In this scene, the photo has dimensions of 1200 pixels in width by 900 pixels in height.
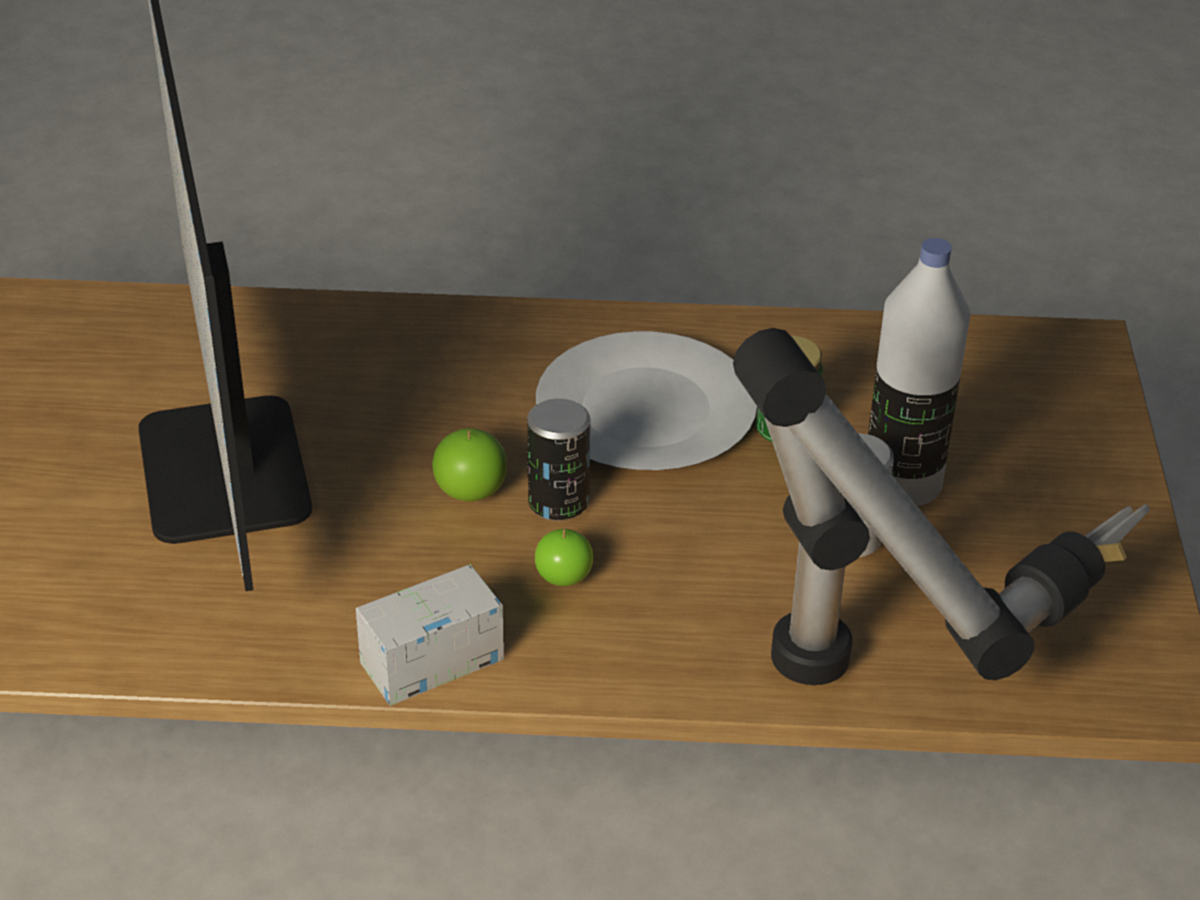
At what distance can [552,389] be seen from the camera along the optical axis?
235.3 cm

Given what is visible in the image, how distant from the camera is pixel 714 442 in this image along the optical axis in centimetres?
228.6

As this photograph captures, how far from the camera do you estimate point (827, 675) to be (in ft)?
6.600

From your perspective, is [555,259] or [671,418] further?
[555,259]

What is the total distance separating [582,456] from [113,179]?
2.189 meters

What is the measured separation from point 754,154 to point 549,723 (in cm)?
236.2

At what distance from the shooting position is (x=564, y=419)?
2.140 metres

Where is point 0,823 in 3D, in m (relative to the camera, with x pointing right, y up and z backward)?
(-0.822, -0.512, -2.816)

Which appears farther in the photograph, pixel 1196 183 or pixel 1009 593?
pixel 1196 183

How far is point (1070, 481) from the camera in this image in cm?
226.5

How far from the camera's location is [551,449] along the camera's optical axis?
2.133 meters

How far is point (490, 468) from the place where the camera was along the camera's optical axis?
7.157ft

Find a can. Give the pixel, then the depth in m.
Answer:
[558, 459], 2.140 m

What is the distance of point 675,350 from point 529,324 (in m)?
0.185

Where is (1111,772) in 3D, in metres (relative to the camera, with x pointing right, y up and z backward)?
(0.727, -0.458, -2.918)

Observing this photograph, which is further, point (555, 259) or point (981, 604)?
point (555, 259)

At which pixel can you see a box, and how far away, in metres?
(430, 634), 1.963 metres

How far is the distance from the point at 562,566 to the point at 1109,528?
55.4cm

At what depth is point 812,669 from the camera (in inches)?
78.87
